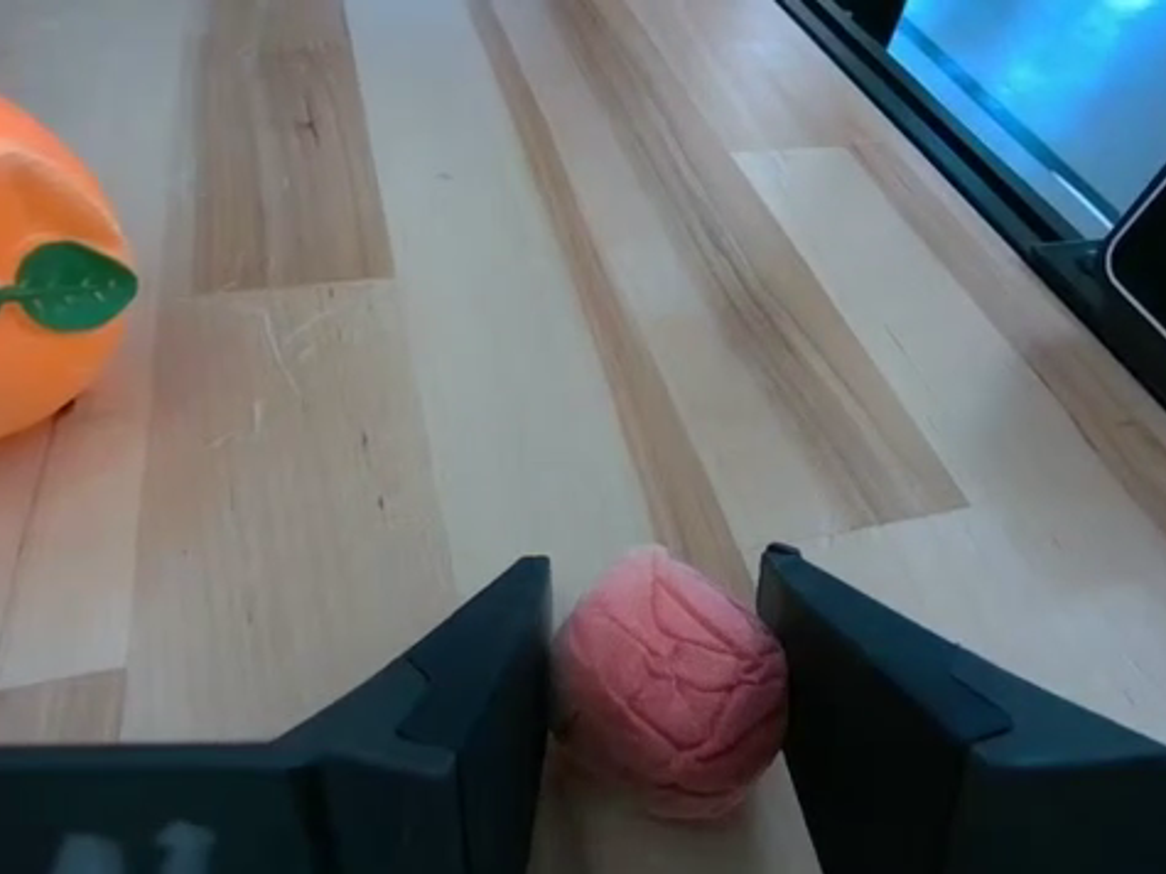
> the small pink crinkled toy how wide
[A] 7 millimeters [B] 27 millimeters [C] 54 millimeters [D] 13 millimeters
B
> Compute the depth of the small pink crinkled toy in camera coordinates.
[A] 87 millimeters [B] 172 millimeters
A
